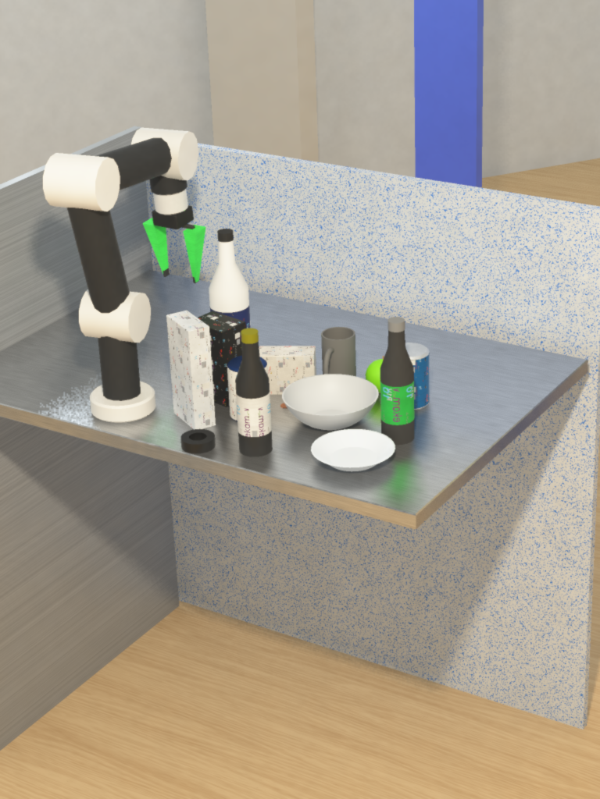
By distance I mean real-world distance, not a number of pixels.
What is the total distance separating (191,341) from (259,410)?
186 mm

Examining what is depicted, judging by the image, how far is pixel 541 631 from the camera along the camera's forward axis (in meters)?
3.76

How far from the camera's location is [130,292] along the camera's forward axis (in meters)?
3.15

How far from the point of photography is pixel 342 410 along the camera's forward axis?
10.552ft

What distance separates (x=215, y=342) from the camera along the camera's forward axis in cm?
321.1

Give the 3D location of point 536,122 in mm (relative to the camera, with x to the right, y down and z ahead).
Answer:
(997, -1172, 7260)

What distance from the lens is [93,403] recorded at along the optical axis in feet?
10.57

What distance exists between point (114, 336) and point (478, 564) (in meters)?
1.07

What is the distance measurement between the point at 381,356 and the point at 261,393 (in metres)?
0.48

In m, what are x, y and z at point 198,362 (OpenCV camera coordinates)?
(-0.183, -0.067, 3.117)

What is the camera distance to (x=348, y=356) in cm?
327.3

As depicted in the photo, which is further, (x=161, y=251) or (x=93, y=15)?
(x=93, y=15)

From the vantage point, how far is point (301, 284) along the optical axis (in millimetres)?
3741

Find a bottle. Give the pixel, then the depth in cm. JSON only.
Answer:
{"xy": [397, 386], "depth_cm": 303.9}

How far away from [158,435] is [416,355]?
49.5 centimetres

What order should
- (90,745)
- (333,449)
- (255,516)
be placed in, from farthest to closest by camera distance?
1. (255,516)
2. (90,745)
3. (333,449)

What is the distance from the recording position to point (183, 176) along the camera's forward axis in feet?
10.76

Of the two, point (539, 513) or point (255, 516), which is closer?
point (539, 513)
